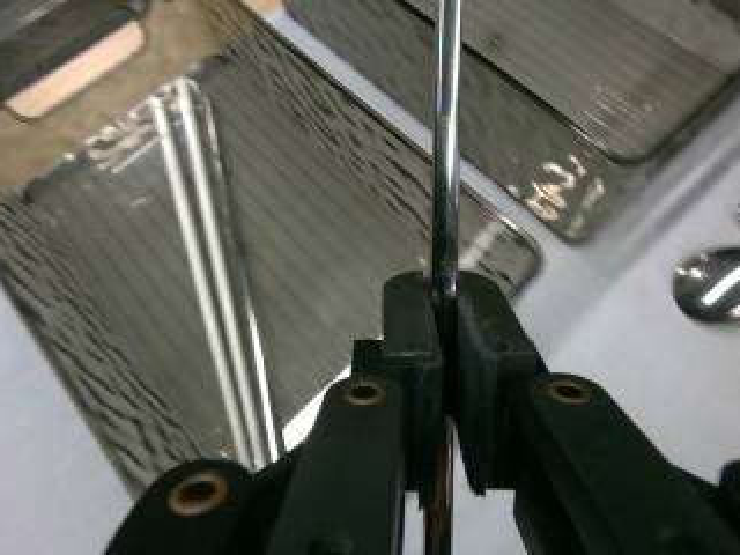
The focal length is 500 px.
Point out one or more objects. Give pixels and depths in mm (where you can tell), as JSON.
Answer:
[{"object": "chopstick", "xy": [442, 151]}, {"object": "bin", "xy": [47, 336], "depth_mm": 190}]

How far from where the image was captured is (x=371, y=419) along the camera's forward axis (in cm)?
6.4

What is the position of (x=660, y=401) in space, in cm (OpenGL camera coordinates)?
(13.2, -5.6, -22.0)

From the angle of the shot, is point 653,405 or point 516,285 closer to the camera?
point 516,285

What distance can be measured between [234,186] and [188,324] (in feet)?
0.273

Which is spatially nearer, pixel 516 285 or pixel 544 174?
pixel 516 285

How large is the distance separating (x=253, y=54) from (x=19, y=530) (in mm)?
257

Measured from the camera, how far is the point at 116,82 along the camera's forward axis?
0.304 meters

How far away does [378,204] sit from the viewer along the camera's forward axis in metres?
0.273

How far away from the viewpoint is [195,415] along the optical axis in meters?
0.242

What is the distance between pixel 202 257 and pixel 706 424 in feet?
0.838

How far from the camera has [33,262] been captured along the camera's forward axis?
0.239m

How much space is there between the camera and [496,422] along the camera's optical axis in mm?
73

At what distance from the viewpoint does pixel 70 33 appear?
0.266 m

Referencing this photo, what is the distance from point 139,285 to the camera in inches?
10.73

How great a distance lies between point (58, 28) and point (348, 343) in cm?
21.6

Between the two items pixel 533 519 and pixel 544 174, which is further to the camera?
pixel 544 174

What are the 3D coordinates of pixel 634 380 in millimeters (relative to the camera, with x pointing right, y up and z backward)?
(122, -48, -225)
